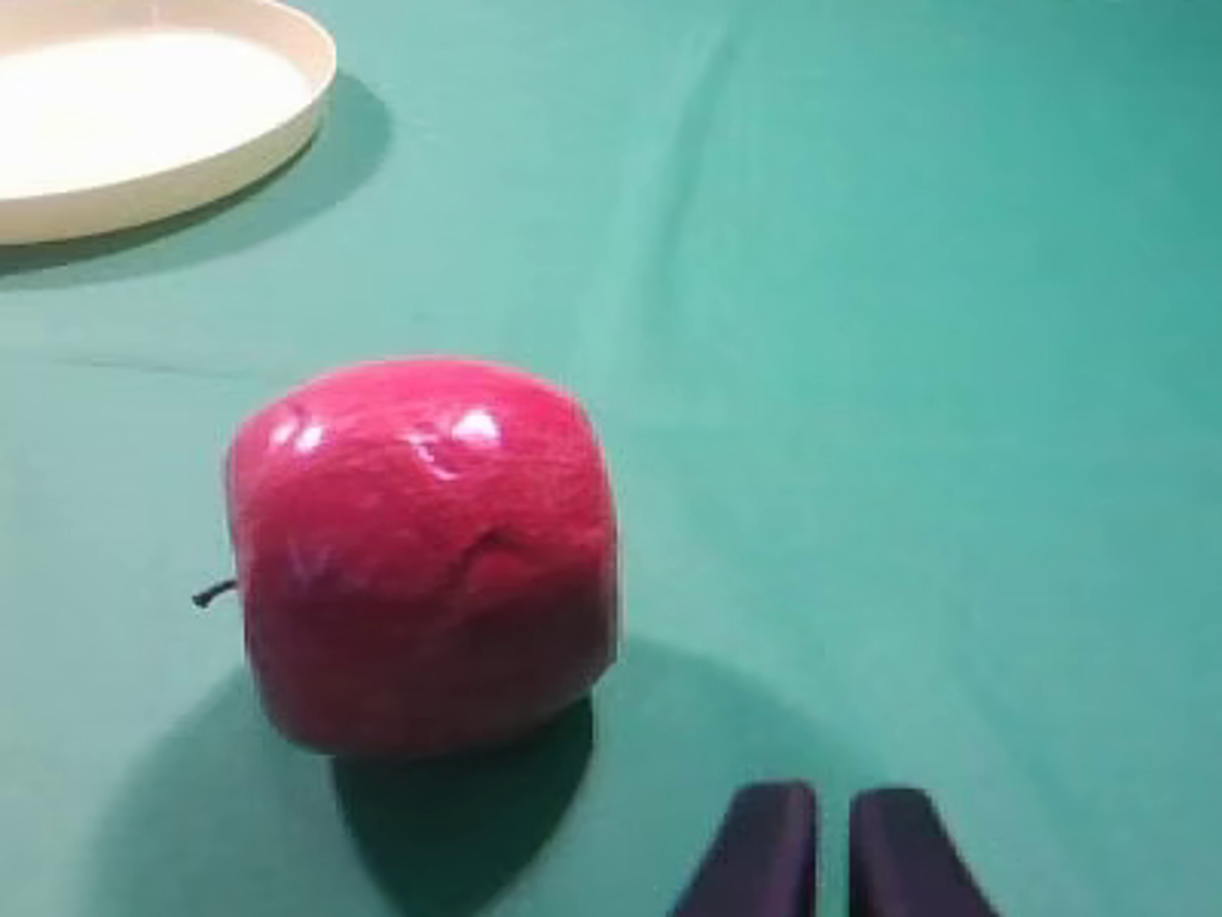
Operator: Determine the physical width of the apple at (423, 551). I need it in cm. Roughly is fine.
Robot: About 7 cm, judging by the image.
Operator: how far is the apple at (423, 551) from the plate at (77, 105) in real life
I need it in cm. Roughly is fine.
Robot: The distance is about 37 cm.
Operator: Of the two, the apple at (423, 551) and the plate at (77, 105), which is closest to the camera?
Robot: It looks like the apple is nearer.
